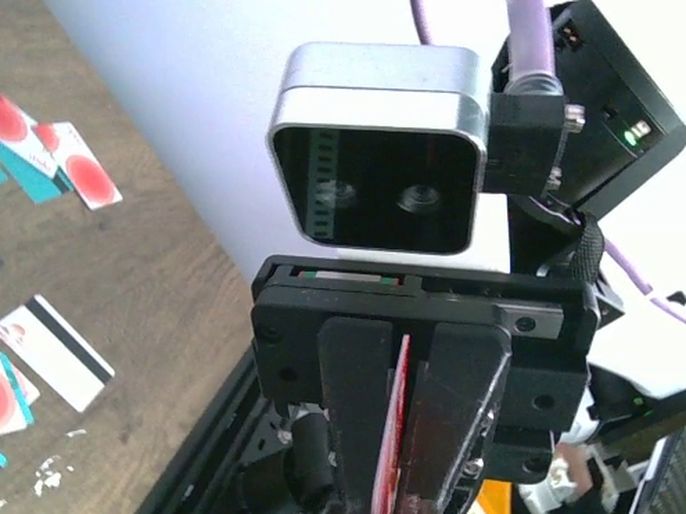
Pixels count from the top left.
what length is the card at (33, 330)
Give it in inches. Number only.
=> 3.4
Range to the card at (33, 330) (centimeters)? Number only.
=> 40.7
